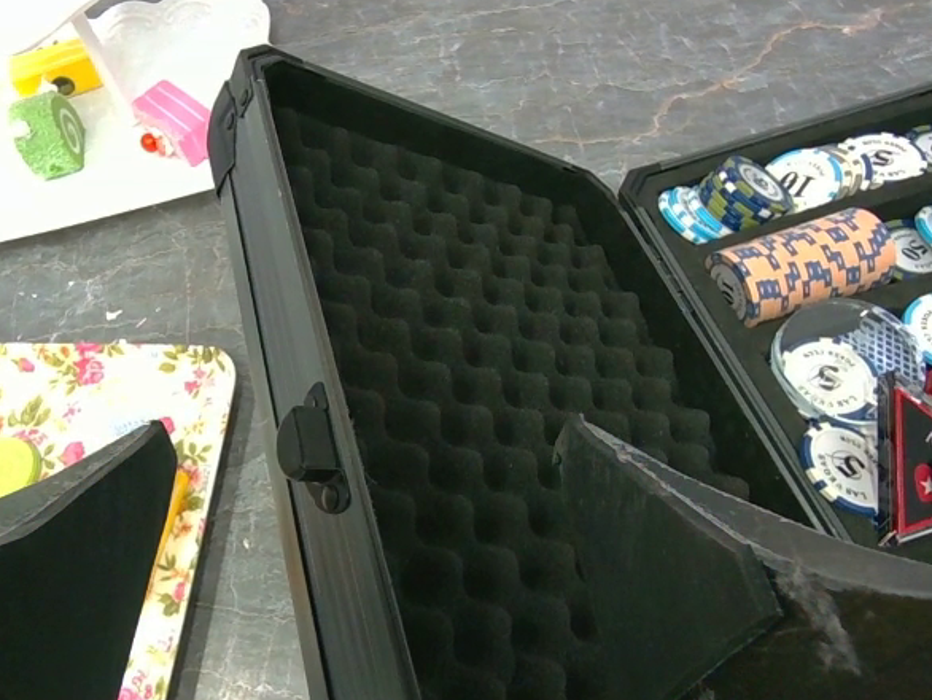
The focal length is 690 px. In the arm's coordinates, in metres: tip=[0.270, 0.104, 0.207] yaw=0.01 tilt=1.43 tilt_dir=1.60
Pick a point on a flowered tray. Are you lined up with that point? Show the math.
Flowered tray: at (64, 396)
Going straight down, the gripper lands at: (390, 502)
Offset right in the image ≈ -0.216 m
Offset up in the image ≈ 0.131 m
Image right, in the arm's axes = (cos(yaw), sin(yaw)) = (cos(0.01), sin(0.01)) = (1.000, 0.010)
Image up, in the arm's axes = (-sin(yaw), cos(yaw)) = (-0.010, 1.000)
Move = offset right × image right + offset up × image up = -0.216 × (1.000, 0.010) + 0.131 × (-0.010, 1.000) = (-0.217, 0.129) m
Goal = tip + move = (0.270, 0.104) + (-0.217, 0.129) = (0.053, 0.233) m
Distance to move = √((-0.217)² + 0.129²) = 0.252 m
Lined up (within 0.02 m)? 0.252 ≥ 0.02, so no
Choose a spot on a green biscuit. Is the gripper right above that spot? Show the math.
Green biscuit: at (45, 123)
Going straight down, the gripper lands at: (390, 502)
Offset right in the image ≈ -0.253 m
Offset up in the image ≈ 0.328 m
Image right, in the arm's axes = (cos(yaw), sin(yaw)) = (cos(0.01), sin(0.01)) = (1.000, 0.010)
Image up, in the arm's axes = (-sin(yaw), cos(yaw)) = (-0.010, 1.000)
Move = offset right × image right + offset up × image up = -0.253 × (1.000, 0.010) + 0.328 × (-0.010, 1.000) = (-0.256, 0.325) m
Goal = tip + move = (0.270, 0.104) + (-0.256, 0.325) = (0.014, 0.429) m
Distance to move = √((-0.256)² + 0.325²) = 0.414 m
Lined up (within 0.02 m)? 0.414 ≥ 0.02, so no
